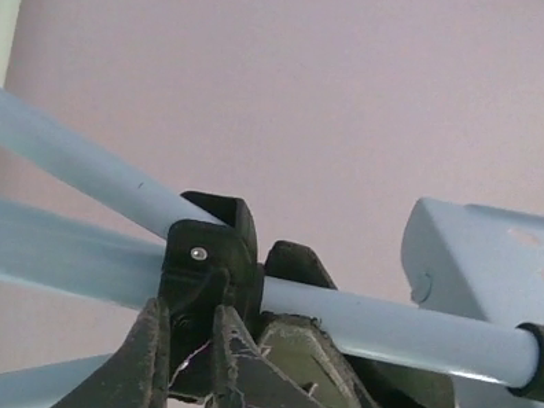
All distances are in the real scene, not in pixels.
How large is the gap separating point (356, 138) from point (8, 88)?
19.19 inches

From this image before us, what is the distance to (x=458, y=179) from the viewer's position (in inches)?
34.06

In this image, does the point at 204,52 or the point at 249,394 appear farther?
the point at 204,52

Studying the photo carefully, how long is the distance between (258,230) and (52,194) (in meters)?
0.290

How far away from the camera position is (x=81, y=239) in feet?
0.537

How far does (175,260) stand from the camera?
151mm

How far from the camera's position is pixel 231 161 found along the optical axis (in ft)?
2.715

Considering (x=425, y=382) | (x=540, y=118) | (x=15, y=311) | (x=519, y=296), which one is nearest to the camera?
(x=425, y=382)

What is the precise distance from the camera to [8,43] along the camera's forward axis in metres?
0.743

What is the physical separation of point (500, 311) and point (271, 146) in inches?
22.90

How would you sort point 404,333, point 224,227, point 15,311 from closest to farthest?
point 224,227
point 404,333
point 15,311

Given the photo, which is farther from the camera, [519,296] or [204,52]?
[204,52]

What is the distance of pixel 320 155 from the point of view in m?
0.843

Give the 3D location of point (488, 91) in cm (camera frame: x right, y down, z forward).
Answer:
(29.7, -15.5, 87.4)

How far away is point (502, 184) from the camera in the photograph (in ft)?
2.861

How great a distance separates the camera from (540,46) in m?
0.884

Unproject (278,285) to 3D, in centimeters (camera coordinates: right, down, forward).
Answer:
(0.1, 2.4, 17.3)

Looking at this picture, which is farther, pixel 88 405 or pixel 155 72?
pixel 155 72

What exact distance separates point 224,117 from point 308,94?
4.76 inches

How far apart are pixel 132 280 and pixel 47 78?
718 mm

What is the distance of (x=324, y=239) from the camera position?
84.0 cm

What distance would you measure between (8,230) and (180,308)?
2.18 inches

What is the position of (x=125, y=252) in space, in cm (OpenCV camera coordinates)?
(-4.2, 1.4, 16.4)
